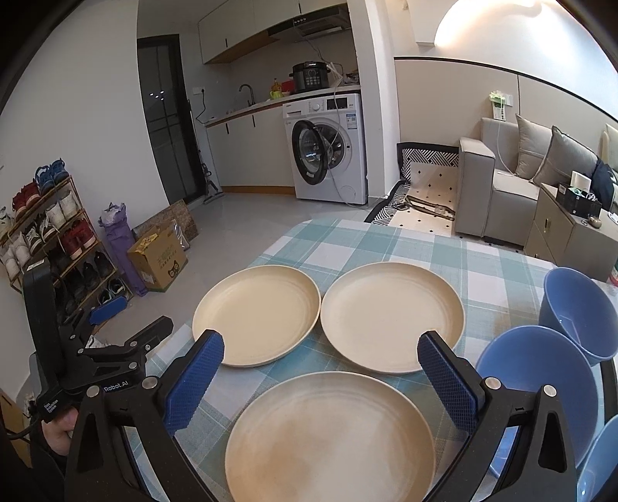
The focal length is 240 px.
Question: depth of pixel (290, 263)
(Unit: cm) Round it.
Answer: The camera is 45 cm from pixel (290, 263).

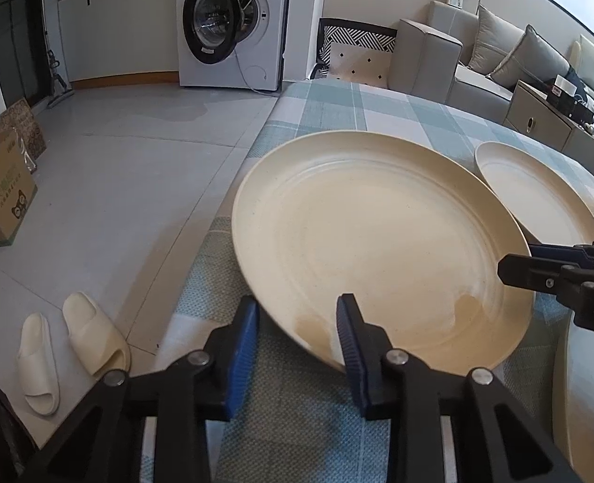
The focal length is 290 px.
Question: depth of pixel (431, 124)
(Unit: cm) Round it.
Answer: The camera is 33 cm from pixel (431, 124).

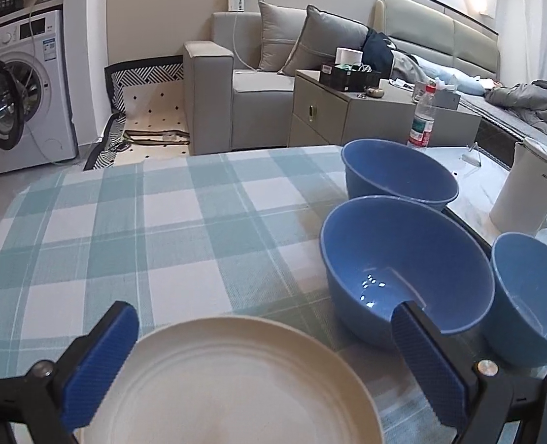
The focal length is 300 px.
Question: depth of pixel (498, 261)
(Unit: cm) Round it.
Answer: The camera is 27 cm from pixel (498, 261).

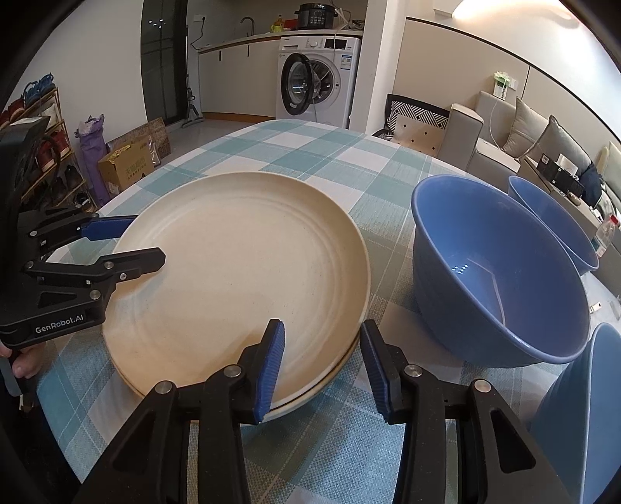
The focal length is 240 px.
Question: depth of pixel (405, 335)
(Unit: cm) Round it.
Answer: The camera is 17 cm from pixel (405, 335).

